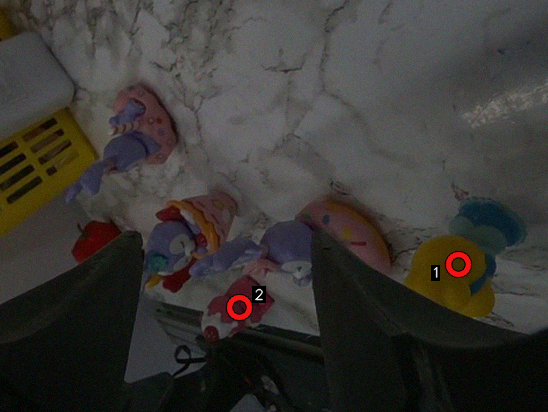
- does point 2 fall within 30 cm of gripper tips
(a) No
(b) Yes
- (b) Yes
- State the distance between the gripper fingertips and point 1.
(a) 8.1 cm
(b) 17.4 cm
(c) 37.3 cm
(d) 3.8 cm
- (a) 8.1 cm
